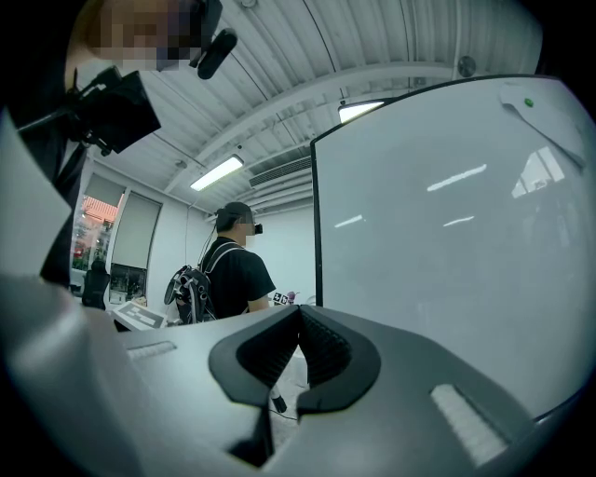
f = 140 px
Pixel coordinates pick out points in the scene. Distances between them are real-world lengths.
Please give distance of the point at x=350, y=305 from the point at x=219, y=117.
Roughly 81 inches.
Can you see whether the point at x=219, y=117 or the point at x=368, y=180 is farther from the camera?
The point at x=219, y=117 is farther.
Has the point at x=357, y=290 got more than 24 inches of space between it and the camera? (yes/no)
No
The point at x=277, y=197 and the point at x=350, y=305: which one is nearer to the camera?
It looks like the point at x=350, y=305 is nearer.
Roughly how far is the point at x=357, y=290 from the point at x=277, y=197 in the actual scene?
Just about 90 inches.
